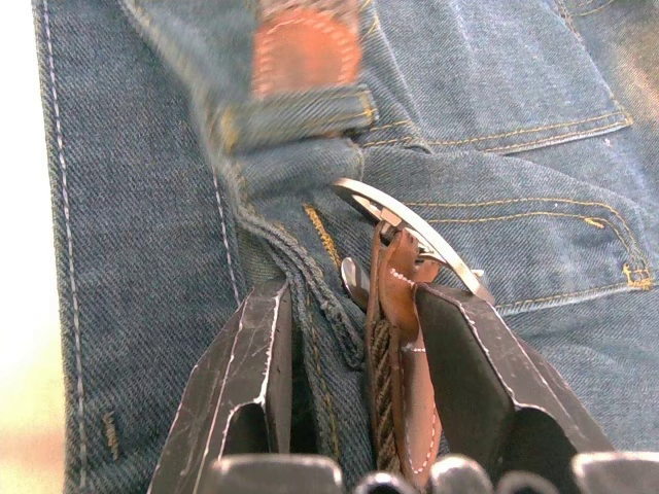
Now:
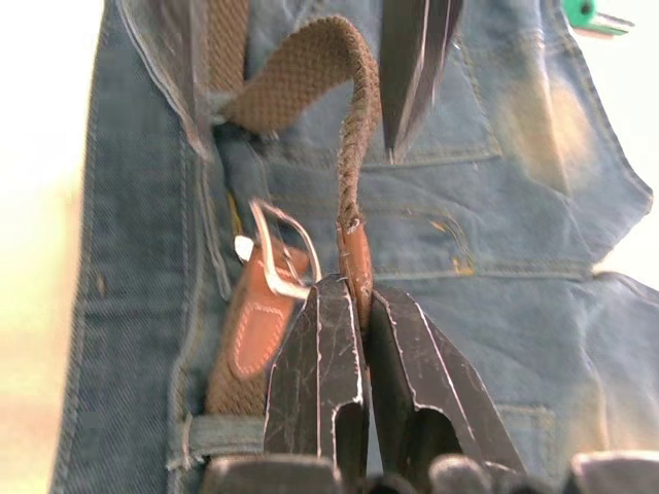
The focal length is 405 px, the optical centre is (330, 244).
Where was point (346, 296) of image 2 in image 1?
on the gripper
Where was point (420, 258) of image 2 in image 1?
[583, 271]
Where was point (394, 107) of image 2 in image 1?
moved
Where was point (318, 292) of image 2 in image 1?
on the gripper
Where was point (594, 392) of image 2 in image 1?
out of view
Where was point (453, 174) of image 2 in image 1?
[588, 152]
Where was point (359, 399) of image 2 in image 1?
on the gripper
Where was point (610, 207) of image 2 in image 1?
out of view
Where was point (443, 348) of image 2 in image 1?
on the gripper
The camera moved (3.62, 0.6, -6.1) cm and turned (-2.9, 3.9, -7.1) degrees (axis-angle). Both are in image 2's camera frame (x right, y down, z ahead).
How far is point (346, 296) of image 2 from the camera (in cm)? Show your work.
Same point in image 1: it moves with the camera, so can't triangulate
Depth: about 8.0 cm
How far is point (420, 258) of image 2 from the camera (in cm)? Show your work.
Same point in image 1: (583, 271)
Lens distortion: small
Without the rotation = (583, 271) rotated by (2.9, -3.9, 7.1) degrees = (542, 278)
Shift in x = 542 - 420 = 122 px
Pixels from centre = 542 - 330 = 212 px
Depth = (focal length * move right - pixels from centre * move ahead) / shift = (405 * 3.62 - 212 * (-6.1)) / 122 = (1466.1 - (-1293.2)) / 122 = 2759.3 / 122 = 22.6 cm
